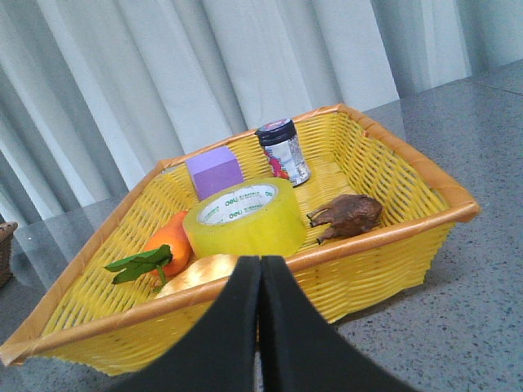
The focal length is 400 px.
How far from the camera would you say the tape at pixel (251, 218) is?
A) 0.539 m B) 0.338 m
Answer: B) 0.338 m
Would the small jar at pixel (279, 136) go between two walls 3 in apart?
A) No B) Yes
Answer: B) Yes
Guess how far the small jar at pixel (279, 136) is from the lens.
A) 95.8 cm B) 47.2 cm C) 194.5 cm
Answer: B) 47.2 cm
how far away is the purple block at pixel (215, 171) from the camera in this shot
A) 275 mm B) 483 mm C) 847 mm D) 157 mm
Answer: B) 483 mm
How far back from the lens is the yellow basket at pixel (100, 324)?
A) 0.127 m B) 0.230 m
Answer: B) 0.230 m
